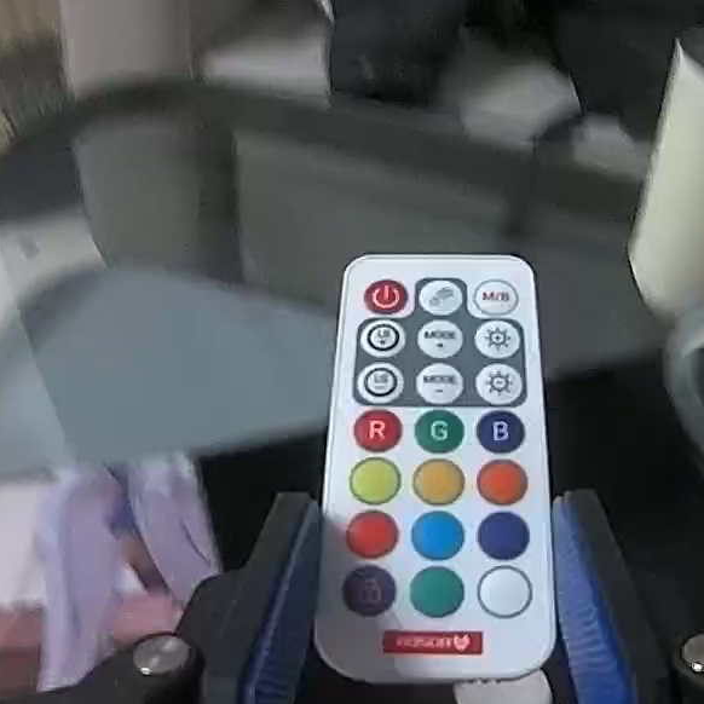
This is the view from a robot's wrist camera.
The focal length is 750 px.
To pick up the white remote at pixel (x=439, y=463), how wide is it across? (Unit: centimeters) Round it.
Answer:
4 cm
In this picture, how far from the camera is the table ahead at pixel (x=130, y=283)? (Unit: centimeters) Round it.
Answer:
35 cm
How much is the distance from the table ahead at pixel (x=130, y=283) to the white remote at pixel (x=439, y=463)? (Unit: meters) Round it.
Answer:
0.27 m
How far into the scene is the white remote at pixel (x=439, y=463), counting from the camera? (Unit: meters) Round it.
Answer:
0.13 m
